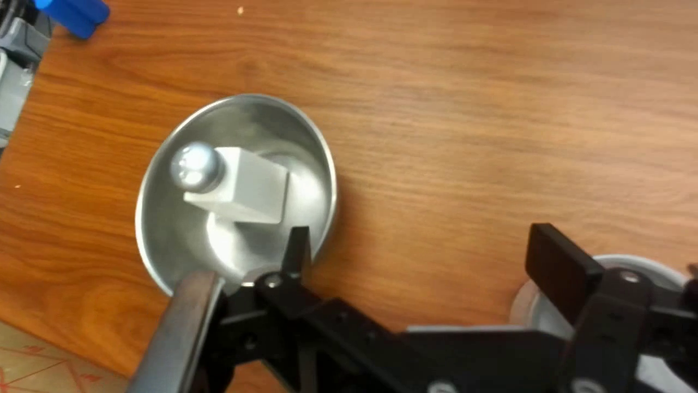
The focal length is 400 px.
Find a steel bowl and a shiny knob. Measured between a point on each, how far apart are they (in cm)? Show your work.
Steel bowl: pixel (190, 240), depth ≈ 25.1 cm
Shiny knob: pixel (197, 167), depth ≈ 19.5 cm
Gap across the image ≈ 4.9 cm
Depth gap = 25.1 - 19.5 = 5.6 cm
Straight-line distance = √(gap across the image² + depth gap²) = √(4.9² + 5.6²) = 7.4 cm
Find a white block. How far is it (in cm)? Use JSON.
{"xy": [246, 200], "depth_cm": 21.5}
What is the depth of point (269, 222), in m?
0.25
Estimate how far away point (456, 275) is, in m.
0.23
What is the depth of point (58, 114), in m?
0.33
